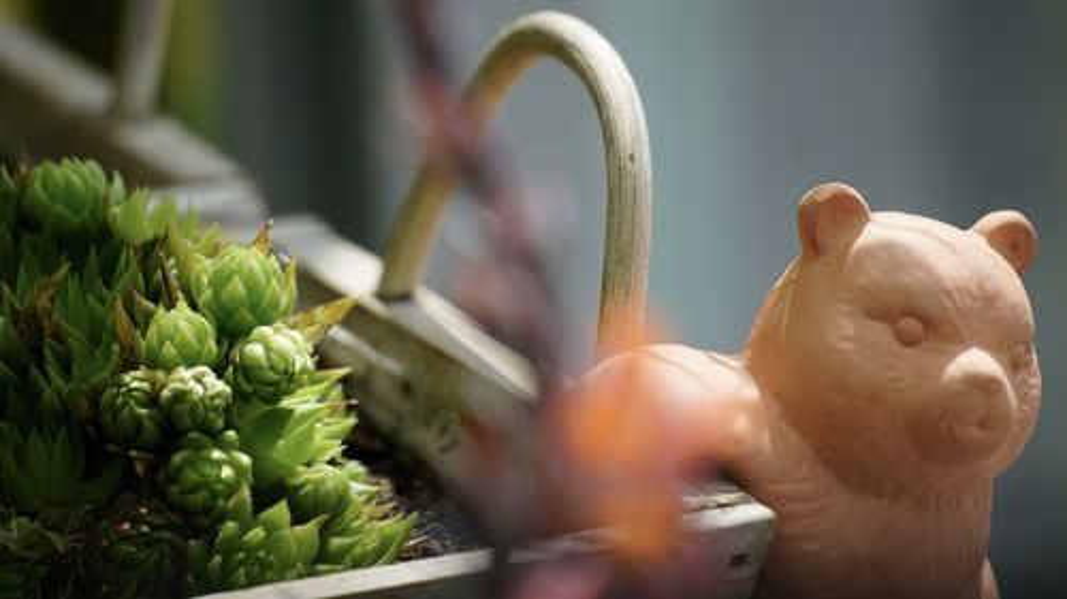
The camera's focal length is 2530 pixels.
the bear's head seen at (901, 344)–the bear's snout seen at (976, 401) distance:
1.7 centimetres.
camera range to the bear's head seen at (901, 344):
44.8 centimetres.
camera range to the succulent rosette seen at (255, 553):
44.4 centimetres.
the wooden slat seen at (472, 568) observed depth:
45.0 centimetres.
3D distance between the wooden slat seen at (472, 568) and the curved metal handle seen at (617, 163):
8.6 centimetres.
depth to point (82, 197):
49.4 centimetres.
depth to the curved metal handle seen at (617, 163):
48.4 centimetres.
